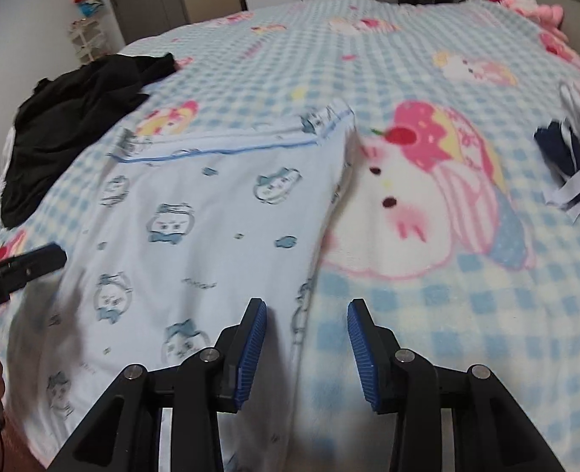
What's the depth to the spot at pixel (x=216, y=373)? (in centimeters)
7.2 cm
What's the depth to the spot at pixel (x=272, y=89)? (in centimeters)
30.3 cm
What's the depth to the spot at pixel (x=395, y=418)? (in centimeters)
8.7 cm
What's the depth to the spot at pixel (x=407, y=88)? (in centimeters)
26.7 cm
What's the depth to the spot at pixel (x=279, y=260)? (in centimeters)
15.0 cm
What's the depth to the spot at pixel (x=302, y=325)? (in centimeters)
12.2 cm
